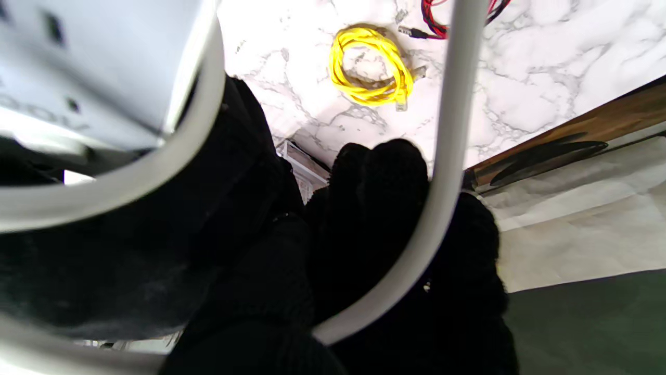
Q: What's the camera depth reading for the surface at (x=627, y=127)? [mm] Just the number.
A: 600
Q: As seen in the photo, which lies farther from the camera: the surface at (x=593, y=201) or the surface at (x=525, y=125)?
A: surface at (x=593, y=201)
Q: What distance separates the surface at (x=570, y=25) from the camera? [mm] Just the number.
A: 284
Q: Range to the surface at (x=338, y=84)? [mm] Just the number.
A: 319
